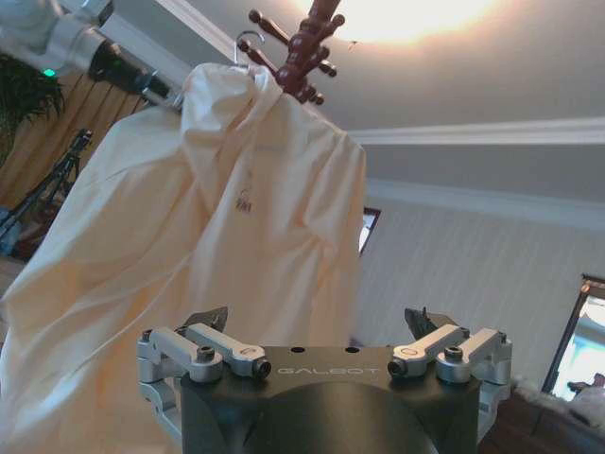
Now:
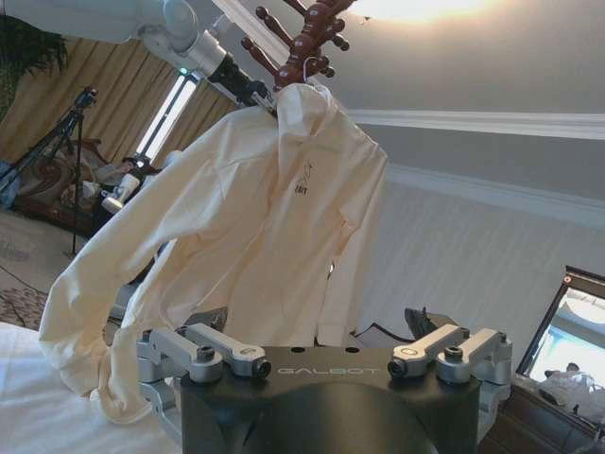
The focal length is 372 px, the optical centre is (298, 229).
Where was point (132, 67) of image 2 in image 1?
[128, 106]
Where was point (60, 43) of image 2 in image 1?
[56, 89]
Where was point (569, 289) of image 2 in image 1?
[588, 298]
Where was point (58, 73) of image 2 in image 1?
[55, 117]
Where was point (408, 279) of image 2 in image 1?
[419, 298]
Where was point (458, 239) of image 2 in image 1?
[466, 254]
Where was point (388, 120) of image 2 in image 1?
[384, 139]
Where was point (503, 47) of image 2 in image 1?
[493, 60]
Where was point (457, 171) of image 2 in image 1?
[458, 185]
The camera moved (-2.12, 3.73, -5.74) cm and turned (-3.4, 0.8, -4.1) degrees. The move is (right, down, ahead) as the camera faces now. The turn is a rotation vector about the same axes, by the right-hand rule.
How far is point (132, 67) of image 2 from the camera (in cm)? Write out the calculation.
Same point in image 1: (128, 106)
Lens distortion: small
With the camera's turn undone = (128, 106) rotated by (3.4, -0.8, 4.1) degrees = (128, 68)
Shift in x = 128 - 132 = -4 px, too small to triangulate
Depth by eye ~ 433.2 cm
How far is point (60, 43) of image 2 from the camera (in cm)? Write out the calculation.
Same point in image 1: (56, 89)
Lens distortion: small
With the camera's turn undone = (56, 89) rotated by (3.4, -0.8, 4.1) degrees = (54, 44)
Shift in x = 54 - 60 = -6 px, too small to triangulate
Depth by eye ~ 361.8 cm
